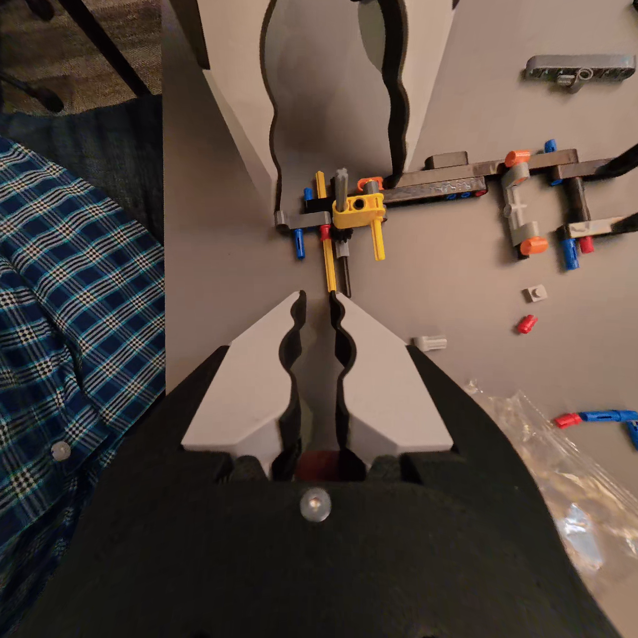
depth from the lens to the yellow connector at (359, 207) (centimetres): 13
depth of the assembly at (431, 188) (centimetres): 15
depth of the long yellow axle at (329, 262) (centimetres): 15
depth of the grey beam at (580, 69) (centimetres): 15
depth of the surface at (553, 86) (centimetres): 16
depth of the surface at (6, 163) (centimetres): 17
